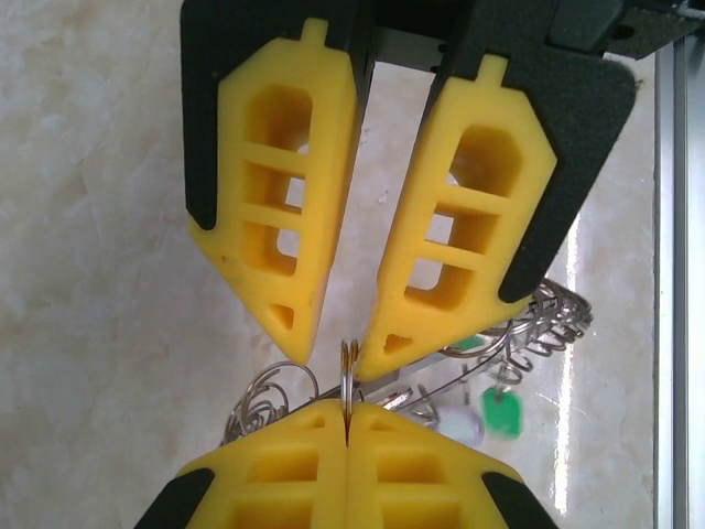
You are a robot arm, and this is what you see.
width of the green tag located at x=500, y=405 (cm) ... 2.6
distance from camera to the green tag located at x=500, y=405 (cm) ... 29.8
